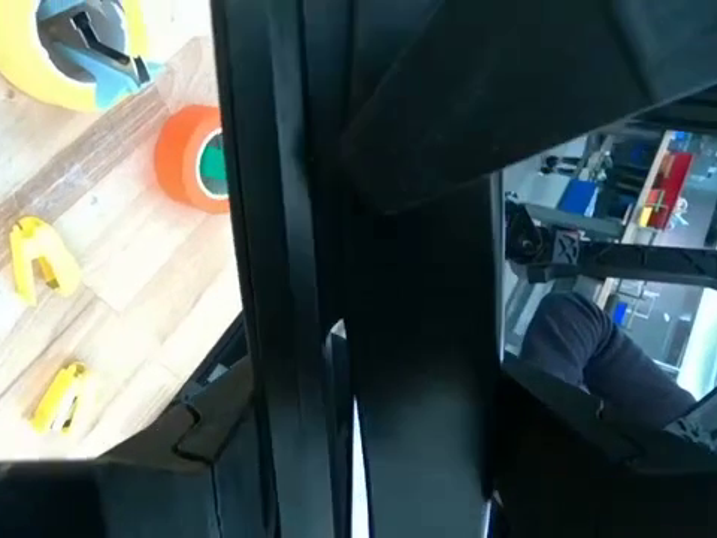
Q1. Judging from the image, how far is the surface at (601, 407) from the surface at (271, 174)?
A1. About 0.059 m

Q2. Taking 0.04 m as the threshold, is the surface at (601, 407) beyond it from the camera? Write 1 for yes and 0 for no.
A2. 1

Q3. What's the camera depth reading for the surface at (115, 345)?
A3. About 0.286 m

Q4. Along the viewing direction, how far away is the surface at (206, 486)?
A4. About 0.056 m

